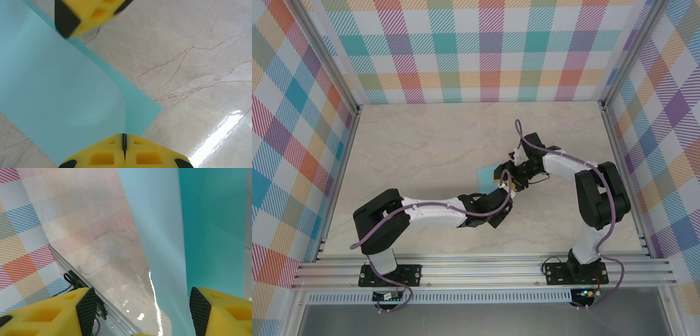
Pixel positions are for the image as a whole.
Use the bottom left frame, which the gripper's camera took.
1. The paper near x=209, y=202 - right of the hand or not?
Yes
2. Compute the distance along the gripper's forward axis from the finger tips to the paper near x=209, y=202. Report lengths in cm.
3.8 cm
